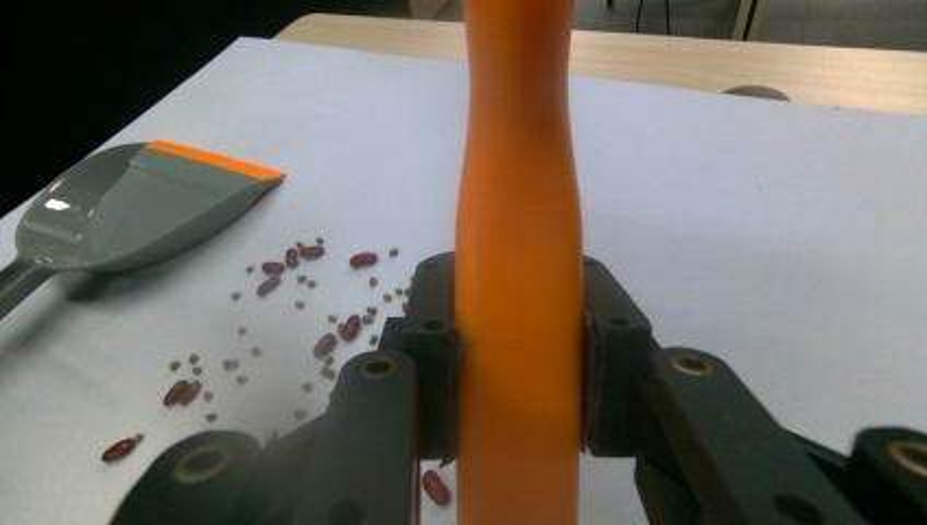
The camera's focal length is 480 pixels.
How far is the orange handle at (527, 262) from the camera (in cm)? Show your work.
Real size ≈ 2.1 cm
Endpoints: (455, 262), (580, 262)
Size in the image = 580 - 455 = 125 px
Depth = focal length · real size / size in the image = 480 · 2.1 / 125 = 8.1 cm
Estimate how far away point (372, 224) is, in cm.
31.9
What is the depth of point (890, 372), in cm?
19.8
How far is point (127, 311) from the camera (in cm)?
31.8
